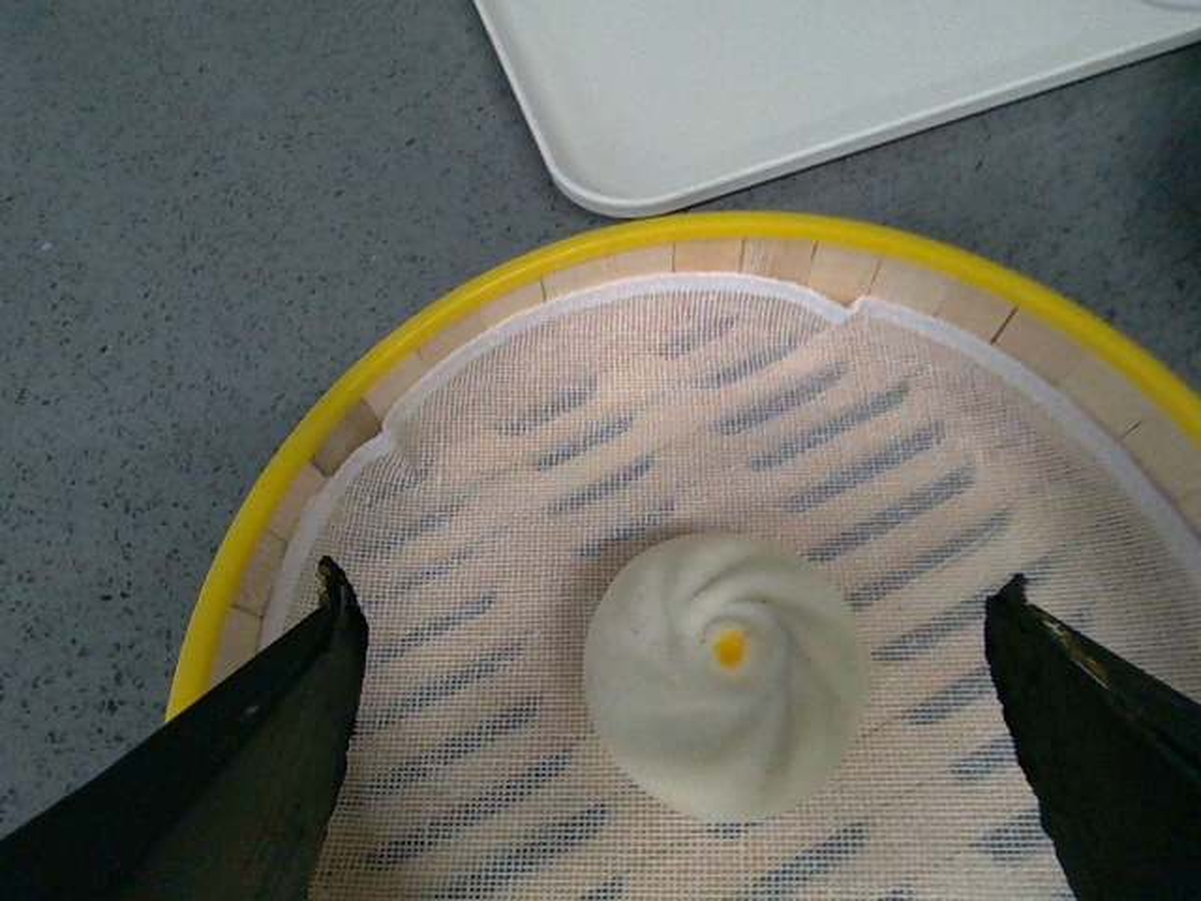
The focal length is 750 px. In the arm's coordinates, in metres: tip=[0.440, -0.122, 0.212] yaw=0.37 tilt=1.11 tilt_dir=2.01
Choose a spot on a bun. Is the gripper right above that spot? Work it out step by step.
Bun: at (727, 672)
Spot straight below the gripper: (673, 705)
Offset right in the picture ≈ 0.010 m
Offset up in the picture ≈ 0.005 m
Picture right, in the arm's axes = (cos(yaw), sin(yaw)) = (cos(0.37), sin(0.37)) = (0.932, 0.362)
Picture up, in the arm's axes = (-sin(yaw), cos(yaw)) = (-0.362, 0.932)
Move = offset right * picture right + offset up * picture up = 0.010 * (0.932, 0.362) + 0.005 * (-0.362, 0.932) = (0.008, 0.008) m
Target = tip + move = (0.440, -0.122) + (0.008, 0.008) = (0.448, -0.114) m
Length of the move = sqrt(0.008^2 + 0.008^2) = 0.011 m
Lined up (within 0.02 m)? 0.011 < 0.02, so yes
